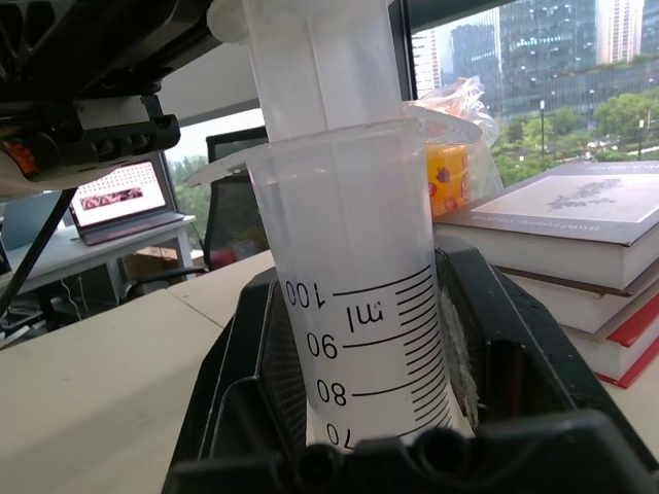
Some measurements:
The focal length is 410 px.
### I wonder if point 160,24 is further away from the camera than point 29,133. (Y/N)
N

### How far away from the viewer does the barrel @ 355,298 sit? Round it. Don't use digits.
three inches

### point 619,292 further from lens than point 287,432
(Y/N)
Y

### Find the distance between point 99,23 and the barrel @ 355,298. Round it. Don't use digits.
three inches

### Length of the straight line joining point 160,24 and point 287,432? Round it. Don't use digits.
three inches

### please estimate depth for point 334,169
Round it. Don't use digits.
three inches

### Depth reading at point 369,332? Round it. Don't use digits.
three inches

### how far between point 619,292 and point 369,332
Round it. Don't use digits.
ten inches

